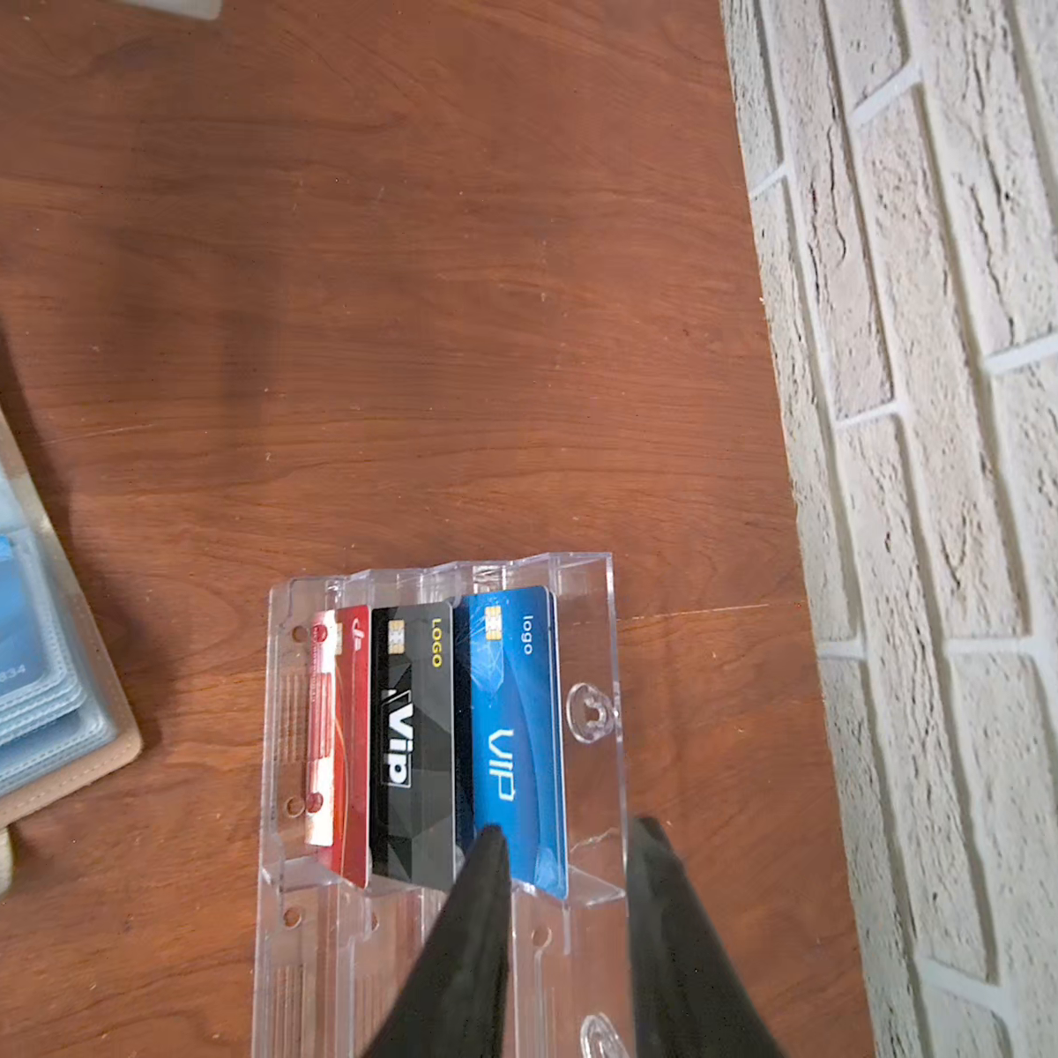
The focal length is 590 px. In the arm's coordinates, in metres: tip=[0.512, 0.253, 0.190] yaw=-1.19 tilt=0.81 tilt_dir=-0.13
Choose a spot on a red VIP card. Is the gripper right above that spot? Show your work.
Red VIP card: at (354, 733)
Spot straight below the gripper: (578, 858)
Error right in the picture: about -0.017 m
Error up in the picture: about 0.004 m
Picture right, in the arm's axes = (cos(yaw), sin(yaw)) = (cos(-1.19), sin(-1.19)) = (0.372, -0.928)
Picture up, in the arm's axes = (-sin(yaw), cos(yaw)) = (0.928, 0.372)
Move = error right * picture right + error up * picture up = -0.017 * (0.372, -0.928) + 0.004 * (0.928, 0.372) = (-0.003, 0.017) m
Goal = tip + move = (0.512, 0.253) + (-0.003, 0.017) = (0.509, 0.270) m
Length of the move = sqrt((-0.003)^2 + 0.017^2) = 0.017 m
Lined up (within 0.02 m)? 0.017 < 0.02, so yes
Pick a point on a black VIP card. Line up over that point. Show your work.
Black VIP card: at (412, 733)
Spot straight below the gripper: (578, 858)
Error right in the picture: about -0.001 m
Error up in the picture: about 0.006 m
Picture right, in the arm's axes = (cos(yaw), sin(yaw)) = (cos(-1.19), sin(-1.19)) = (0.372, -0.928)
Picture up, in the arm's axes = (-sin(yaw), cos(yaw)) = (0.928, 0.372)
Move = error right * picture right + error up * picture up = -0.001 * (0.372, -0.928) + 0.006 * (0.928, 0.372) = (0.005, 0.003) m
Goal = tip + move = (0.512, 0.253) + (0.005, 0.003) = (0.517, 0.256) m
Length of the move = sqrt(0.005^2 + 0.003^2) = 0.006 m
Lined up to begin with (within 0.02 m)? 0.006 < 0.02, so yes
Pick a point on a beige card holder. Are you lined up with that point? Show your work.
Beige card holder: at (68, 733)
Spot straight below the gripper: (578, 858)
Error right in the picture: about -0.101 m
Error up in the picture: about 0.006 m
Picture right, in the arm's axes = (cos(yaw), sin(yaw)) = (cos(-1.19), sin(-1.19)) = (0.372, -0.928)
Picture up, in the arm's axes = (-sin(yaw), cos(yaw)) = (0.928, 0.372)
Move = error right * picture right + error up * picture up = -0.101 * (0.372, -0.928) + 0.006 * (0.928, 0.372) = (-0.032, 0.096) m
Goal = tip + move = (0.512, 0.253) + (-0.032, 0.096) = (0.480, 0.349) m
Length of the move = sqrt((-0.032)^2 + 0.096^2) = 0.101 m
Lined up (within 0.02 m)? 0.101 >= 0.02, so no
